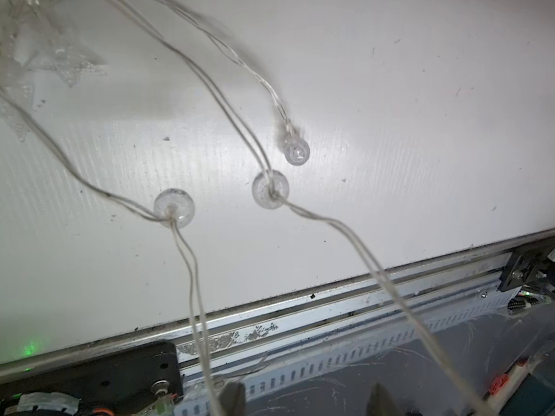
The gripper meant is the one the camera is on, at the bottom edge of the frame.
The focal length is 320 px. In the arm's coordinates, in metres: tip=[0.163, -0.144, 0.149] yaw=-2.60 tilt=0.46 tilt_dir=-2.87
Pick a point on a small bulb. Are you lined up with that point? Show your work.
Small bulb: pixel (173, 204)
Spot straight below the gripper: (211, 188)
Error right in the image ≈ -0.023 m
Error up in the image ≈ -0.006 m
Image right, in the arm's axes = (cos(yaw), sin(yaw)) = (cos(-2.60), sin(-2.60)) = (-0.857, -0.516)
Image up, in the arm's axes = (-sin(yaw), cos(yaw)) = (0.516, -0.857)
Move = error right · image right + error up · image up = -0.023 · (-0.857, -0.516) + (-0.006) · (0.516, -0.857) = (0.017, 0.017) m
New position = tip + move = (0.163, -0.144) + (0.017, 0.017) = (0.180, -0.127) m
Length of the move = √(0.017² + 0.017²) = 0.024 m
Lined up (within 0.02 m)? 0.024 ≥ 0.02, so no
